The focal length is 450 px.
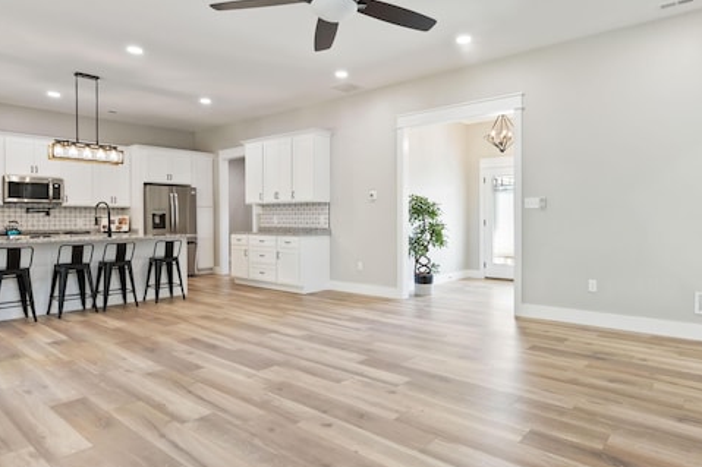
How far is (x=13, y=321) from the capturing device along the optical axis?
5.23m

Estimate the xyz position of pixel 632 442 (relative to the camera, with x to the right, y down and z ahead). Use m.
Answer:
(1.39, 1.03, 2.09)

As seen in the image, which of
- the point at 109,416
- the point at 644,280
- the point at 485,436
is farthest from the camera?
the point at 644,280

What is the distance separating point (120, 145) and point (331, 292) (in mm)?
5064

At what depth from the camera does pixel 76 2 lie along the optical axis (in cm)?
406

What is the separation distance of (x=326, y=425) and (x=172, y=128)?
28.0 feet

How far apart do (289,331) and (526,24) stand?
377cm

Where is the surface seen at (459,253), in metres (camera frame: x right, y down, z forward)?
(2.04, 0.39, 8.23)

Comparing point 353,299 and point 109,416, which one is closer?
point 109,416

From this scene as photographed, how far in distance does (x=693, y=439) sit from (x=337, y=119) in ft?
19.7

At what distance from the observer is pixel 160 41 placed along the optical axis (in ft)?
16.1

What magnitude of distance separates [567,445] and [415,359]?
152 centimetres

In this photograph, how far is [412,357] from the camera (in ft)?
11.7

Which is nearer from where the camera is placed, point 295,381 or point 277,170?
point 295,381

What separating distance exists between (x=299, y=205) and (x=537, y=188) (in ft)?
13.5

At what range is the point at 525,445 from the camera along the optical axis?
2108 mm

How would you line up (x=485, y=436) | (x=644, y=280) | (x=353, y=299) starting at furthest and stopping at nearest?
(x=353, y=299) > (x=644, y=280) > (x=485, y=436)

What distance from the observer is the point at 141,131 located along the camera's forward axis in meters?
9.14

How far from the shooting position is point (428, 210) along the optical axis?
6.86m

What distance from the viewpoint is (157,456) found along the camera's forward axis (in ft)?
7.09

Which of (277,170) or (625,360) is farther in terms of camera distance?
(277,170)

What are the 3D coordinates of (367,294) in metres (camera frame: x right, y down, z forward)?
(0.26, 0.91, 6.62)

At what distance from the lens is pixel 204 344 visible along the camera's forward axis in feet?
13.4
